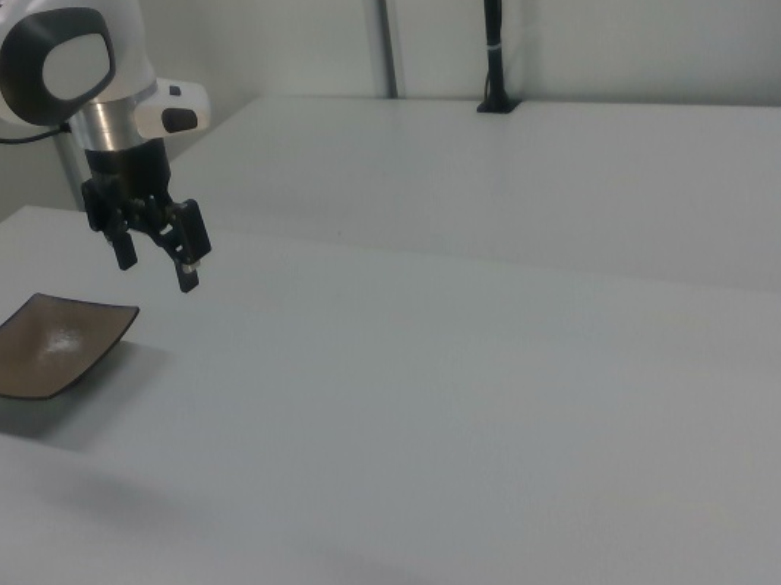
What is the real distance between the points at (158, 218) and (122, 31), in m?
0.187
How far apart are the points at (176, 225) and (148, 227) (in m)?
0.037
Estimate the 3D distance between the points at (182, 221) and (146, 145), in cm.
7.9
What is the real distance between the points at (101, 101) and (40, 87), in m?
0.097
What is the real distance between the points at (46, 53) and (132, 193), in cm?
18.7
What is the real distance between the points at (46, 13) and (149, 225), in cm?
24.0
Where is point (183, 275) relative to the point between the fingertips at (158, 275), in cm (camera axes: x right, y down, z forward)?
3.3, 0.1, -4.3
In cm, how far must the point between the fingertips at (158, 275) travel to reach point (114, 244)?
5.7
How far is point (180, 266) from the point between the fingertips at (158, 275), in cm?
6.0
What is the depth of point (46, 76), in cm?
69.5
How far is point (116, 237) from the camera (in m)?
0.944
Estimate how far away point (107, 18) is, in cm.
75.2
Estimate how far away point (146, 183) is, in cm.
84.9
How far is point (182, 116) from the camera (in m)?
0.819
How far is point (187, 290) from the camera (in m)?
0.916
